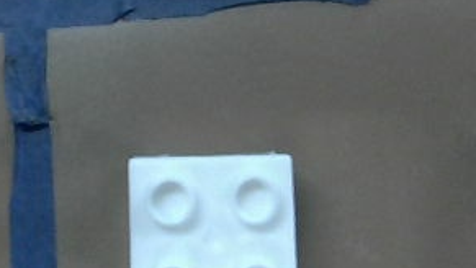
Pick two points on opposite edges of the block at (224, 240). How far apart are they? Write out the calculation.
Real span: about 3.1 cm
Edges: (131, 243), (293, 239)
Span in pixels = sqrt((293 - 131)^2 + (243 - 239)^2) = 162 px
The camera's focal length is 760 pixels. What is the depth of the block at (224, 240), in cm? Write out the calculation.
Distance = focal length * real span / span in pixels = 760 * 3.1 / 162 = 14.5 cm
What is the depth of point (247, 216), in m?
0.145
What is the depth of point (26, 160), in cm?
16.9
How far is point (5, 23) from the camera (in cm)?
17.3
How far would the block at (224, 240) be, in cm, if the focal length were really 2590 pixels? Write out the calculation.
Distance = focal length * real span / span in pixels = 2590 * 3.1 / 162 = 49.6 cm
